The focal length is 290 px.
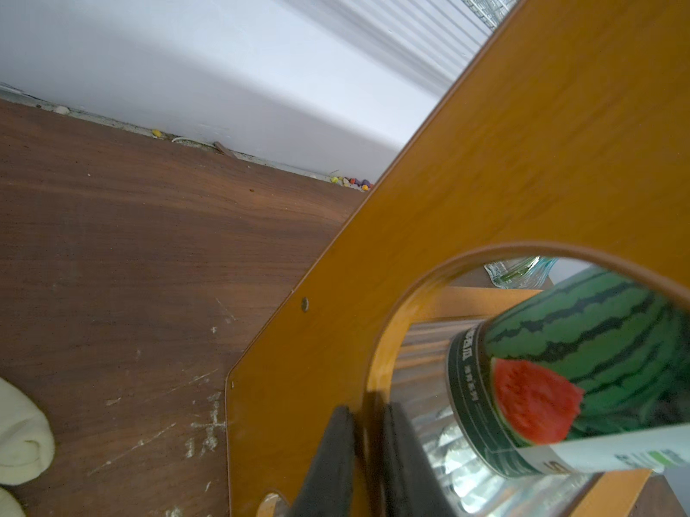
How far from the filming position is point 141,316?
23.5cm

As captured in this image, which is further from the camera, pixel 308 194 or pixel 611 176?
pixel 308 194

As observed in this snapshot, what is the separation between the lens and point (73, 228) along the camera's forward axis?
0.794ft

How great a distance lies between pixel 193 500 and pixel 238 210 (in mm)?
238

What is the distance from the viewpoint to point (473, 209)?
70 mm

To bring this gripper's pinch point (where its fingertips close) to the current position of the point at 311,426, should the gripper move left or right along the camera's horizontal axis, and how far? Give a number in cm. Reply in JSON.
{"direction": "left", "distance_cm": 1.9}

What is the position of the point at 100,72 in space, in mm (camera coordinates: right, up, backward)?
(-231, 165, -288)

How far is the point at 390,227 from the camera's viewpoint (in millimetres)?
90

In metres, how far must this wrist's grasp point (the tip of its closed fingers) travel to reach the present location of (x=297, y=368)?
0.040

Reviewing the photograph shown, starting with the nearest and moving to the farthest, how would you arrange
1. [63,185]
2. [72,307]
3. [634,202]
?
1. [634,202]
2. [72,307]
3. [63,185]

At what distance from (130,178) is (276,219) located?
0.140m

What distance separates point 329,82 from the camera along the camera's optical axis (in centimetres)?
35.3

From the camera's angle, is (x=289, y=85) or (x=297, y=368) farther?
(x=289, y=85)

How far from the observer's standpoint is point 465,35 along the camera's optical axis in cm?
35.6

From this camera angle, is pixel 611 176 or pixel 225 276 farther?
pixel 225 276

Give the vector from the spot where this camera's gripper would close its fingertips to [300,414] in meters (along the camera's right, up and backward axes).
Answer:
(-0.024, -0.011, -0.027)

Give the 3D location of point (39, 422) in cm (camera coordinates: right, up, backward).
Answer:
(-16.8, -8.5, -17.2)

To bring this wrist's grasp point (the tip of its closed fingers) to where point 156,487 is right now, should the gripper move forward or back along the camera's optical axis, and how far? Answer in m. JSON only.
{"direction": "forward", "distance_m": 0.098}

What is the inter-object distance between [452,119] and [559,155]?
0.093ft

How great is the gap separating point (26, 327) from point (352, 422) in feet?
0.778

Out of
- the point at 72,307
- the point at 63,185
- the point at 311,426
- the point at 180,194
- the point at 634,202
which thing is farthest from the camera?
the point at 180,194

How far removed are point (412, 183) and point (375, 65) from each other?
0.335m

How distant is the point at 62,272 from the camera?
225 mm

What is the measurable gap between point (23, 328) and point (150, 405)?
0.296 feet

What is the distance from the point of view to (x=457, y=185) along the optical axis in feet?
0.244

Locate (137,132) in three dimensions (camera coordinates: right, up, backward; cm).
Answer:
(-22.3, 12.8, -32.6)

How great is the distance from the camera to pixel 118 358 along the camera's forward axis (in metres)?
0.216
